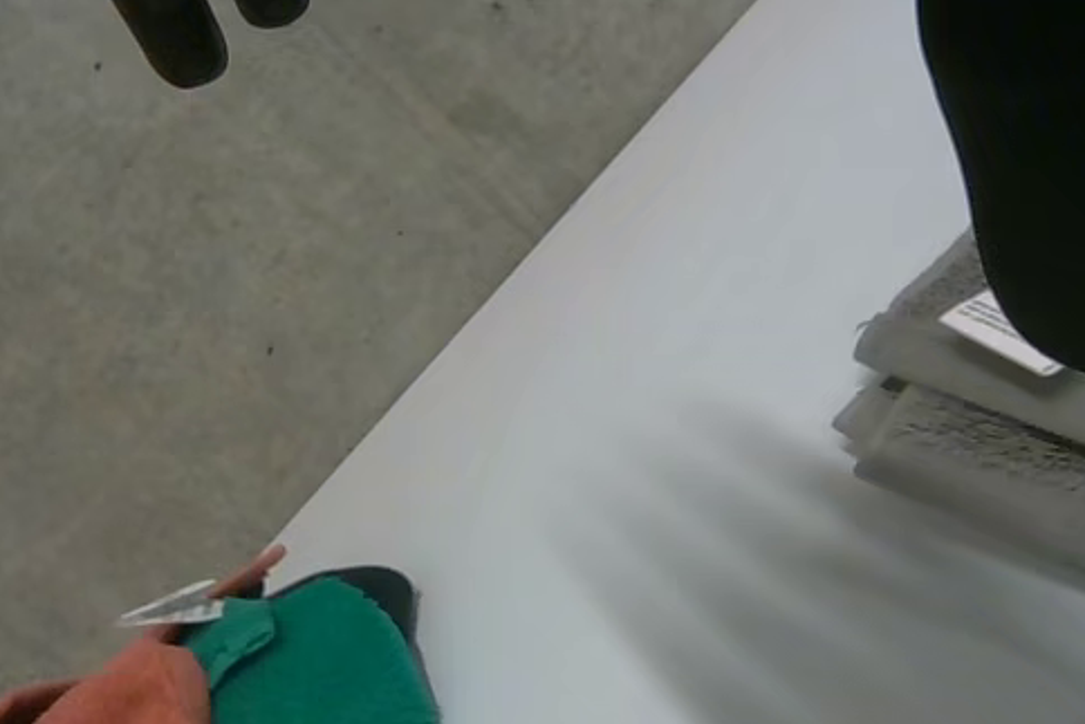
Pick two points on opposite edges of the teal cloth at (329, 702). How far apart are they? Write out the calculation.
True size: about 8.0 cm
Endpoints: (214, 723), (424, 685)
Size in pixels = sqrt((424 - 214)^2 + (723 - 685)^2) = 213 px
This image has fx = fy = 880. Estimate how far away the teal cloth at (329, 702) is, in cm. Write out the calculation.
Distance = focal length * true size / size in pixels = 880 * 8.0 / 213 = 33.1 cm
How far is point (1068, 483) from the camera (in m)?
0.232
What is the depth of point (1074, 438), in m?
0.237
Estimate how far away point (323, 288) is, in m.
0.666
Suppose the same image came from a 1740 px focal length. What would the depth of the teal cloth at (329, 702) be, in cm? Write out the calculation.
Distance = focal length * true size / size in pixels = 1740 * 8.0 / 213 = 65.4 cm
